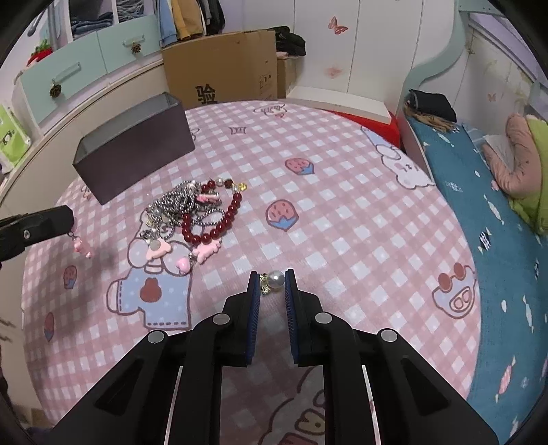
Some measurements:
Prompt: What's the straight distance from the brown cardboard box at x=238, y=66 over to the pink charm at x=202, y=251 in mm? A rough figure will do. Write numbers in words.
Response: eight hundred fourteen millimetres

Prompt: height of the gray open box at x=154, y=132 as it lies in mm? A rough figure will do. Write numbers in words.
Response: sixty-eight millimetres

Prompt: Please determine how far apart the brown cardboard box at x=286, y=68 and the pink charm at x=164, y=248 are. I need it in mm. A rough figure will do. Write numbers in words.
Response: one thousand two hundred twenty-nine millimetres

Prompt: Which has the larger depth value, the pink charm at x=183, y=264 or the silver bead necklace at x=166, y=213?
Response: the silver bead necklace

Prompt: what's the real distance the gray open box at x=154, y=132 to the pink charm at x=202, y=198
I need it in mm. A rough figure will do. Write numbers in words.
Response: one hundred eight millimetres

